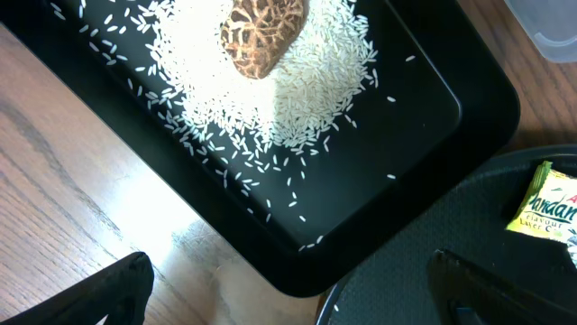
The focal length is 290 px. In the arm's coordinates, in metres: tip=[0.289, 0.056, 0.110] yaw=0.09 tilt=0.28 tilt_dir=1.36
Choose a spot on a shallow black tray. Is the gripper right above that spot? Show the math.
Shallow black tray: pixel (425, 136)
Spot straight below the gripper: (275, 179)
Offset right in the image ~ 0.109 m
Offset up in the image ~ 0.031 m
Image right, in the arm's axes = (cos(yaw), sin(yaw)) = (cos(0.09), sin(0.09)) = (0.996, 0.090)
Image up, in the arm's axes = (-sin(yaw), cos(yaw)) = (-0.090, 0.996)
Move = offset right * image right + offset up * image up = 0.109 * (0.996, 0.090) + 0.031 * (-0.090, 0.996) = (0.106, 0.041) m
Goal = tip + move = (0.289, 0.056) + (0.106, 0.041) = (0.395, 0.097) m
Distance to move = sqrt(0.106**2 + 0.041**2) = 0.114 m
Lined up (within 0.02 m)? 0.114 >= 0.02, so no
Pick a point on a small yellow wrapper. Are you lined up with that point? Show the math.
Small yellow wrapper: pixel (545, 218)
Spot straight below the gripper: (275, 179)
Offset right in the image ~ 0.202 m
Offset up in the image ~ -0.028 m
Image right, in the arm's axes = (cos(yaw), sin(yaw)) = (cos(0.09), sin(0.09)) = (0.996, 0.090)
Image up, in the arm's axes = (-sin(yaw), cos(yaw)) = (-0.090, 0.996)
Move = offset right * image right + offset up * image up = 0.202 * (0.996, 0.090) + (-0.028) * (-0.090, 0.996) = (0.204, -0.010) m
Goal = tip + move = (0.289, 0.056) + (0.204, -0.010) = (0.493, 0.046) m
Distance to move = sqrt(0.204**2 + (-0.010)**2) = 0.204 m
Lined up (within 0.02 m)? 0.204 >= 0.02, so no
